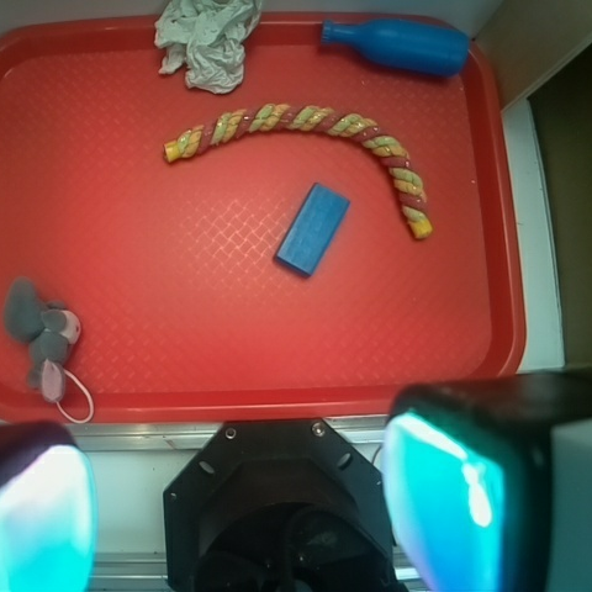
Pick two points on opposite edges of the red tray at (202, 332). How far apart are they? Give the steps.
True size ≈ 23.9 cm
Edge pixels: (232, 92), (239, 418)
Apparent size = sqrt((239 - 232)^2 + (418 - 92)^2) = 326 px
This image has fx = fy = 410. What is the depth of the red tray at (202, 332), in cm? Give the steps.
Distance from the camera = focal length * true size / apparent size = 410 * 23.9 / 326 = 30.1 cm
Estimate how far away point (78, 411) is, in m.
0.277
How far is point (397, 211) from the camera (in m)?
0.299
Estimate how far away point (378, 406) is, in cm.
27.7
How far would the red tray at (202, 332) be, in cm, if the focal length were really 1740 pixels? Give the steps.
Distance from the camera = focal length * true size / apparent size = 1740 * 23.9 / 326 = 127.6 cm
